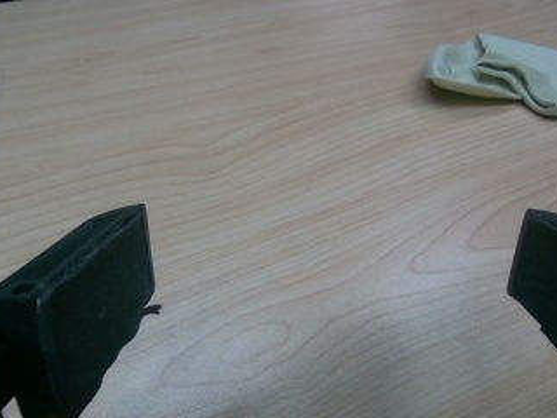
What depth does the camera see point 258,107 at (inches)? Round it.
About 10 in.
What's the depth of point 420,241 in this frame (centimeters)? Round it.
It's roughly 16 cm from the lens.
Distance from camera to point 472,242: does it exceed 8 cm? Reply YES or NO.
YES
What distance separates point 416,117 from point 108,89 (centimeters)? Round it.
~21 cm
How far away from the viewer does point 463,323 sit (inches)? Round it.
Its depth is about 5 in.
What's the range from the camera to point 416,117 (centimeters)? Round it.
Approximately 22 cm.
